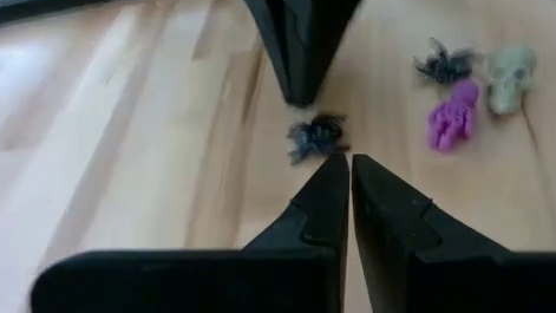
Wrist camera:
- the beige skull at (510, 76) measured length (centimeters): 2.9
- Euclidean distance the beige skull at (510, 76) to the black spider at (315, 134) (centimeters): 8.9
